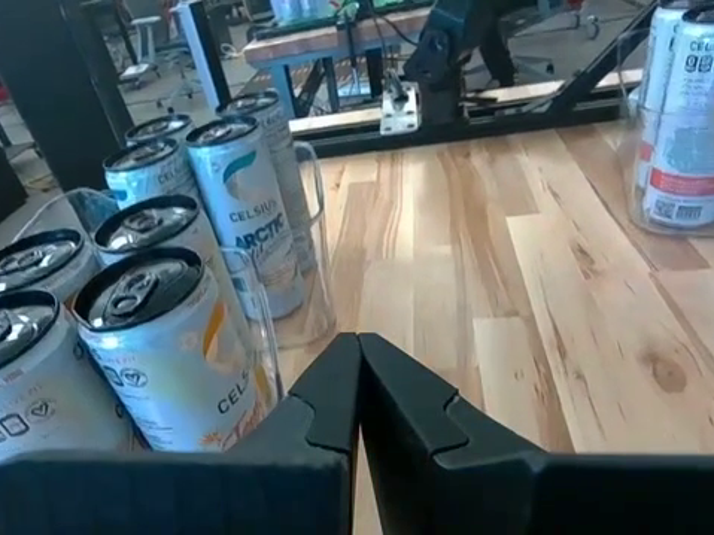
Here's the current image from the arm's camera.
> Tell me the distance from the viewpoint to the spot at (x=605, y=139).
0.57 metres
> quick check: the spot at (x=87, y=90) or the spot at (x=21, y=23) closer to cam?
The spot at (x=21, y=23)
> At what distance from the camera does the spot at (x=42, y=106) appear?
2.25 metres
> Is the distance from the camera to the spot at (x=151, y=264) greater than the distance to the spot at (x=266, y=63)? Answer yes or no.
No
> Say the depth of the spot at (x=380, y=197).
0.55 metres
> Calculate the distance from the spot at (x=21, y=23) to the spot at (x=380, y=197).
2.47 metres
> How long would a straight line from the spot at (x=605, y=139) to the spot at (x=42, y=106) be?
2.57 metres
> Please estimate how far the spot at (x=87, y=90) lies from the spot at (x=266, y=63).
1.42 metres
